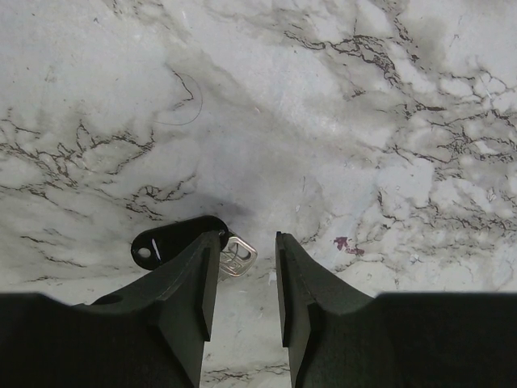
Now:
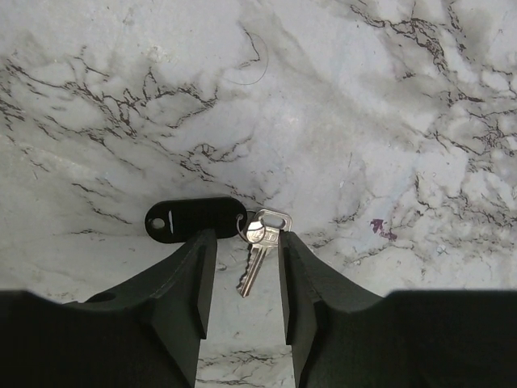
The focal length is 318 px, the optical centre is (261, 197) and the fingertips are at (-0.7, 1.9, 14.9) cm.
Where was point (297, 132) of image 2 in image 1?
[243, 164]
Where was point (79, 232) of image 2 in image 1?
[35, 279]
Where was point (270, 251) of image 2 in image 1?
[231, 278]
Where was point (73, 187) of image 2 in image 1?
[22, 240]
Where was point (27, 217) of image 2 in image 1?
out of view
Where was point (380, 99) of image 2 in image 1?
[329, 120]
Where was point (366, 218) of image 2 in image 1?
[328, 237]
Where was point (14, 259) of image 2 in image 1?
out of view
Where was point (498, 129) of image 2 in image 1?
[465, 135]
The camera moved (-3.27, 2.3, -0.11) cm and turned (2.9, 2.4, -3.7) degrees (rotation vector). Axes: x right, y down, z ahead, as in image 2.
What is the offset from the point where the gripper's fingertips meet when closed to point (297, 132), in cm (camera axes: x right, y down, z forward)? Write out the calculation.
Match in image 1: (243, 164)
Lens distortion: small
With the camera's turn undone = (243, 164) rotated by (-2.9, -2.4, 3.7) degrees = (231, 179)
Shift in x = 231 - 297 = -66 px
Pixels from centre = 231 - 261 = -30 px
Depth = (focal length * move right - pixels from centre * move ahead) / shift = (318 * (-3.27) - (-30) * (-0.11)) / (-66) = (-1039.86 - 3.3) / (-66) = -1043.16 / (-66) = 15.8 cm
Right of the camera = (x - centre x) * depth / focal length = (297 - 261) * 15.8 / 318 = 1.8 cm
Down from the camera = (y - centre y) * depth / focal length = (132 - 197) * 15.8 / 318 = -3.2 cm
From the fingertips = (right, down, depth) - fingertips = (1.8, -3.2, 15.8) - (-0.7, 1.9, 14.9) = (2.5, -5.1, 0.9) cm
Between the fingers? no
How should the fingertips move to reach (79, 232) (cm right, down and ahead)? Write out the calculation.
Match in image 1: (35, 279)
Lens distortion: small
With the camera's turn undone = (35, 279) rotated by (-2.9, -2.4, 3.7) degrees = (5, 283)
Shift in x = 5 - 79 = -74 px
Pixels from centre = 5 - 261 = -256 px
Depth = (focal length * move right - pixels from centre * move ahead) / shift = (318 * (-3.27) - (-256) * (-0.11)) / (-74) = (-1039.86 - 28.16) / (-74) = -1068.02 / (-74) = 14.4 cm
Right of the camera = (x - centre x) * depth / focal length = (79 - 261) * 14.4 / 318 = -8.2 cm
Down from the camera = (y - centre y) * depth / focal length = (232 - 197) * 14.4 / 318 = 1.6 cm
From the fingertips = (right, down, depth) - fingertips = (-8.2, 1.6, 14.4) - (-0.7, 1.9, 14.9) = (-7.5, -0.3, -0.5) cm
Between the fingers? no
